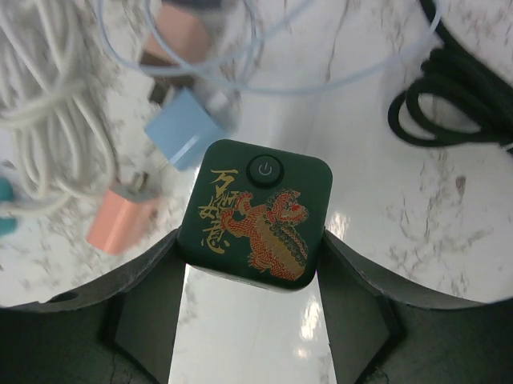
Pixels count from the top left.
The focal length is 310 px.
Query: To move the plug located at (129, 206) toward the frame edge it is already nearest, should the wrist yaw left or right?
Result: right
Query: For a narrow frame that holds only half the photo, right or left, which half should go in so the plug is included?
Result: left
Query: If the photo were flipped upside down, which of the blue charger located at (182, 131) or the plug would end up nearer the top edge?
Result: the plug
